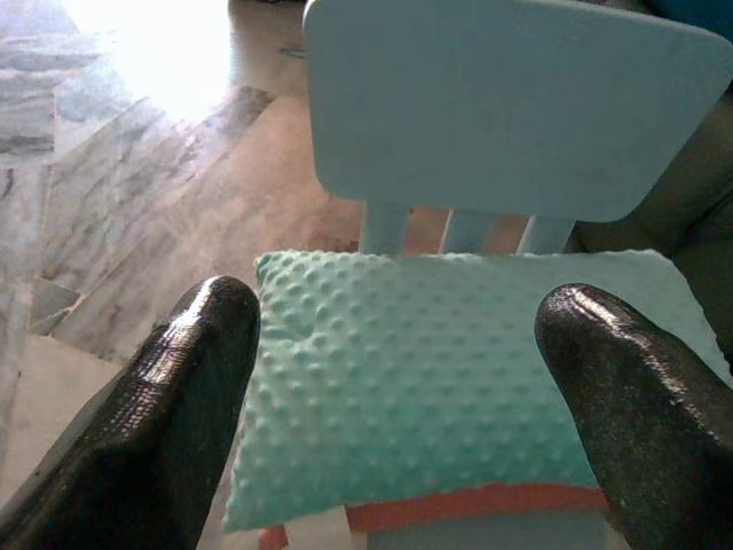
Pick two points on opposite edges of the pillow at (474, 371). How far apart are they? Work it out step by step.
True span ≈ 21.7 cm
Opposite edges: (474, 256), (474, 488)
Apparent span = 488 − 256 = 232 px
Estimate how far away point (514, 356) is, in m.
0.39
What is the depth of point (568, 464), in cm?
36.5
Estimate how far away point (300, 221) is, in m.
1.09
